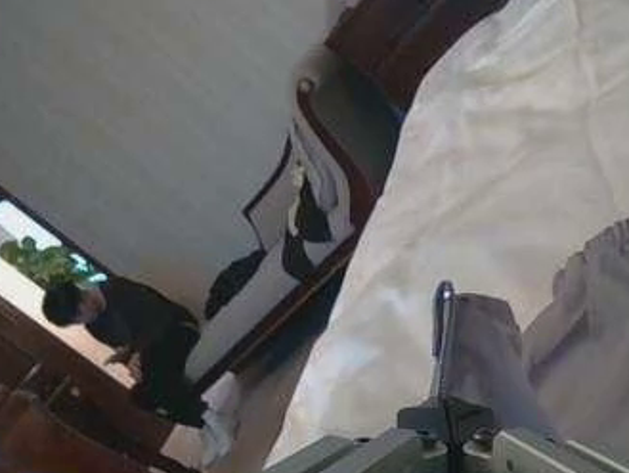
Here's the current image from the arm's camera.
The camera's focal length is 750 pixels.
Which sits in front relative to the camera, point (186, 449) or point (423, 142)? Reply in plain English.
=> Of point (186, 449) and point (423, 142), the one in front from the camera's view is point (423, 142).
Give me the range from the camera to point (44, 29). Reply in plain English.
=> Point (44, 29) sits 398 cm from the camera.
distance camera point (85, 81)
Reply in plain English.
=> Relative to the camera, point (85, 81) sits at a depth of 406 cm.
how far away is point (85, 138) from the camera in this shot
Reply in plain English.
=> From the lens, point (85, 138) is about 423 cm away.
